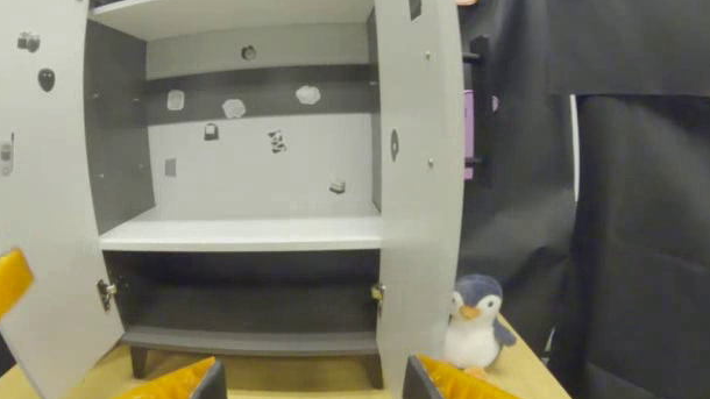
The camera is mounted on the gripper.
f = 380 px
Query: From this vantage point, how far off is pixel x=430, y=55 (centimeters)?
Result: 27.0
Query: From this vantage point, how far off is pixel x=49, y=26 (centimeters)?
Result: 32.6
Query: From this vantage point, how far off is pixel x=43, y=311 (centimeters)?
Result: 33.3
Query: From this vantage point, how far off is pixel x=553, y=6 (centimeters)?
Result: 92.9
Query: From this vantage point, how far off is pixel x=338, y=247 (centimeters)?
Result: 53.6
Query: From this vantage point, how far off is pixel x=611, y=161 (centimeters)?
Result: 81.6
